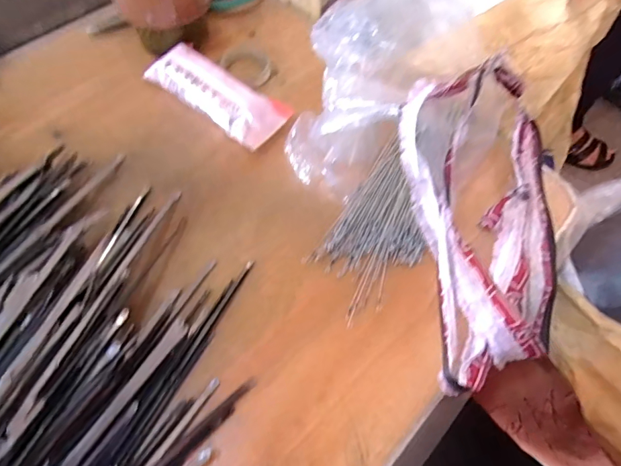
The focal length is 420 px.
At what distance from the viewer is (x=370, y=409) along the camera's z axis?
0.25m

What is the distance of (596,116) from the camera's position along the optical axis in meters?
1.15

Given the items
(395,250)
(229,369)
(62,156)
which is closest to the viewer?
(229,369)

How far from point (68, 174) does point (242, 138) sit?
135 mm

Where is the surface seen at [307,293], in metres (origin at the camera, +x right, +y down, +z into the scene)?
(-0.002, 0.041, 0.286)

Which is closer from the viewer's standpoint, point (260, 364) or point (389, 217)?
point (260, 364)

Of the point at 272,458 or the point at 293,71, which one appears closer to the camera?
the point at 272,458

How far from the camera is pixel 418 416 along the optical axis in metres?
0.25

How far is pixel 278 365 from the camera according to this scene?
0.27 m

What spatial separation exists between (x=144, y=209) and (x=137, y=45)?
19.4 cm

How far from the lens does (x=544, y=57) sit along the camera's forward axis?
343 millimetres

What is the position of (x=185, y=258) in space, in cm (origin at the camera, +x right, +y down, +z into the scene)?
(-9.0, 1.8, 30.0)

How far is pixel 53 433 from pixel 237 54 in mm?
340

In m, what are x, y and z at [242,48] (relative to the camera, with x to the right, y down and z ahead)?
(-0.067, -0.181, 0.410)

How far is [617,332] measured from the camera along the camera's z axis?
335mm

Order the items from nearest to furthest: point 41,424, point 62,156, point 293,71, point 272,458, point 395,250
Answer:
1. point 41,424
2. point 272,458
3. point 395,250
4. point 62,156
5. point 293,71

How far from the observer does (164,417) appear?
9.60 inches

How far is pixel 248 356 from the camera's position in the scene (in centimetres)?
26.9

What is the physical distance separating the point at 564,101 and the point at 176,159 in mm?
345

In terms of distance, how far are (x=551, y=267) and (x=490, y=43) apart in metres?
0.21

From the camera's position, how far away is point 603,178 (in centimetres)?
114.4

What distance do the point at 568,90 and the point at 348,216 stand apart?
0.795ft

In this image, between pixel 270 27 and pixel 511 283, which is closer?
pixel 511 283
